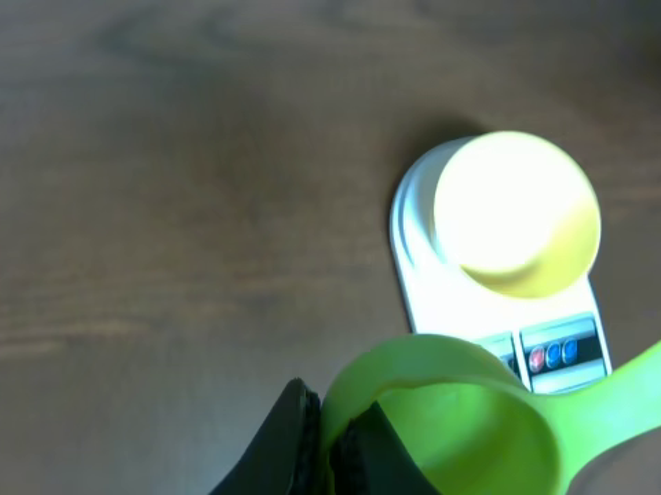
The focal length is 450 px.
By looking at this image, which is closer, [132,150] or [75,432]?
[75,432]

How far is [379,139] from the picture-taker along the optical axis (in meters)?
0.395

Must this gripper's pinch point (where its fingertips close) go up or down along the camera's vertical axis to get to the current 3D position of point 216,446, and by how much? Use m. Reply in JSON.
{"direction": "down", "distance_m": 0.112}

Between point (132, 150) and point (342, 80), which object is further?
point (342, 80)

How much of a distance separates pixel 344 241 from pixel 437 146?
0.402 feet

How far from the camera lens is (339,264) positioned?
14.42 inches

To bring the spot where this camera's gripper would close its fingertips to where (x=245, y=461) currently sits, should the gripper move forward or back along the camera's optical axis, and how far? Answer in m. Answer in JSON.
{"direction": "back", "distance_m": 0.034}

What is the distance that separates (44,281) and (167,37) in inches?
9.07

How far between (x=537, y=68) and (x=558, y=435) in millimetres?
444

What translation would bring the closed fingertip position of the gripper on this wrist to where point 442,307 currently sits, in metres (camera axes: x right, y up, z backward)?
(0.087, -0.012, -0.250)

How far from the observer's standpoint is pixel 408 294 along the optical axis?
0.348 m

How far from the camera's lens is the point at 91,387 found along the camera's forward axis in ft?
1.062

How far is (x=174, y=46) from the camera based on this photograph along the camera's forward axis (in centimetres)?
39.1

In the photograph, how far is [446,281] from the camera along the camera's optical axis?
341mm

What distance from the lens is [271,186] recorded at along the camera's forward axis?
37.4cm

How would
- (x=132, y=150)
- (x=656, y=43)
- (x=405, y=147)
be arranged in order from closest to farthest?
(x=132, y=150), (x=405, y=147), (x=656, y=43)

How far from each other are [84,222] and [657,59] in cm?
56.4

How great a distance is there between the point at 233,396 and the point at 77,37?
331mm

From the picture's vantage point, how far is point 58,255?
34.1cm

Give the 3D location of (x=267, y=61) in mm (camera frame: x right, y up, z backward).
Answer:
(-56, 167, -399)

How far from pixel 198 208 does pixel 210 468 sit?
0.197m

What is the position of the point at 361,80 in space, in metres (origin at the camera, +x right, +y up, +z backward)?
(0.028, 0.152, -0.406)

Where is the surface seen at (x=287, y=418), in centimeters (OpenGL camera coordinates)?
(-0.7, -2.8, -7.4)

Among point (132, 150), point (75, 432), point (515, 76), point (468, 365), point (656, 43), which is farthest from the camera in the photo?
point (656, 43)

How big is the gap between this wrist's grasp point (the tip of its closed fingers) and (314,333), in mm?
259

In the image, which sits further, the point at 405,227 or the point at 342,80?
the point at 342,80

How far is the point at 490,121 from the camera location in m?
0.413
